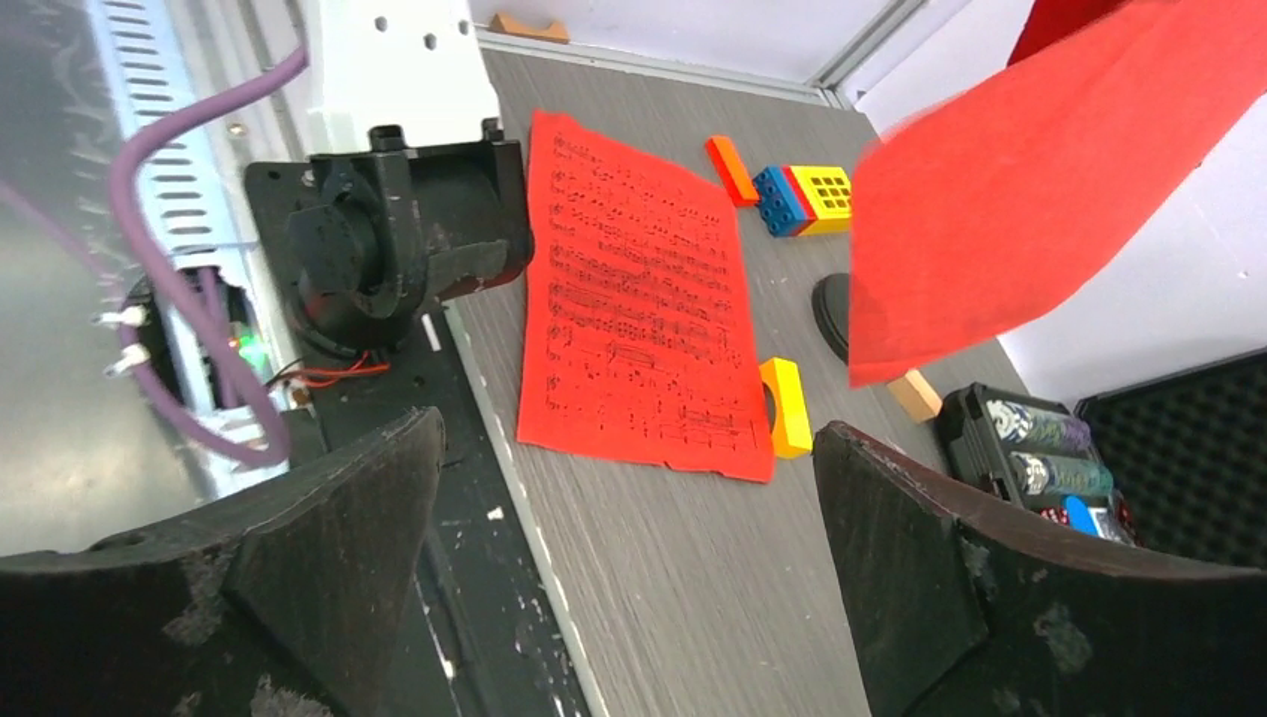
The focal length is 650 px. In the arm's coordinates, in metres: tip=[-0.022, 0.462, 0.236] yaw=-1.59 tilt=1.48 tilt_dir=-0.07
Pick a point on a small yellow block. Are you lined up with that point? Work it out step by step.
Small yellow block: pixel (785, 407)
Going straight down, the gripper lands at: (400, 615)
Offset right in the picture ≈ 0.253 m
Offset up in the picture ≈ 0.177 m
Picture right, in the arm's axes = (cos(yaw), sin(yaw)) = (cos(-1.59), sin(-1.59)) = (-0.019, -1.000)
Picture up, in the arm's axes = (-sin(yaw), cos(yaw)) = (1.000, -0.019)
Move = offset right * picture right + offset up * picture up = 0.253 * (-0.019, -1.000) + 0.177 * (1.000, -0.019) = (0.172, -0.256) m
Target = tip + move = (-0.022, 0.462) + (0.172, -0.256) = (0.150, 0.206) m
Distance to move = sqrt(0.172^2 + (-0.256)^2) = 0.308 m
Lined up (within 0.02 m)? 0.308 >= 0.02, so no
